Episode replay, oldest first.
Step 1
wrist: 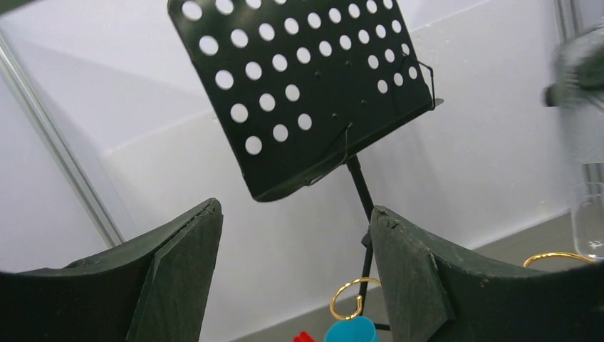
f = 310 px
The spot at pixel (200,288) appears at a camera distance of 119 millimeters.
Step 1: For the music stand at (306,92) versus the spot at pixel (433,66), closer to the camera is the music stand at (306,92).
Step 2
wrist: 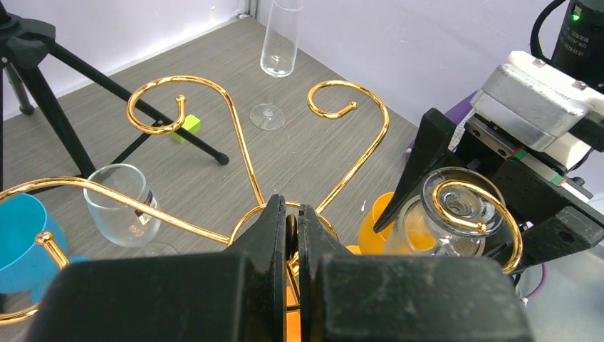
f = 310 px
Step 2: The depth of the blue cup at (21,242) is 332 millimeters.
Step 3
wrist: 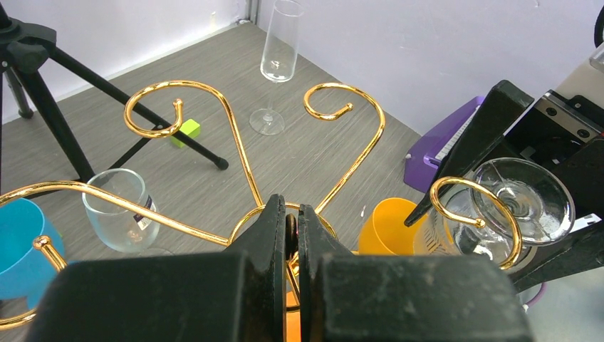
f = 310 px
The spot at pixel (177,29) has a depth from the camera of 710 millimeters.
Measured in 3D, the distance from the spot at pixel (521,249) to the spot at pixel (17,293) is 426 millimeters.
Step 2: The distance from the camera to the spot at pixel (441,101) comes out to 712 millimeters.
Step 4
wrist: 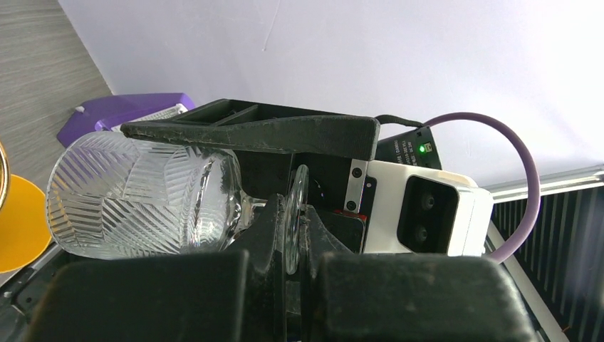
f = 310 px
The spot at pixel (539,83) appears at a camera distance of 587 millimeters.
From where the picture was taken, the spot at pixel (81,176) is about 136 millimeters away.
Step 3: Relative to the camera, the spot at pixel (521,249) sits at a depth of 187 millimeters.
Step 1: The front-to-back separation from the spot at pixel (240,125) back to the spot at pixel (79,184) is 352 millimeters.
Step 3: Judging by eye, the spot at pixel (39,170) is 477 millimeters from the camera.
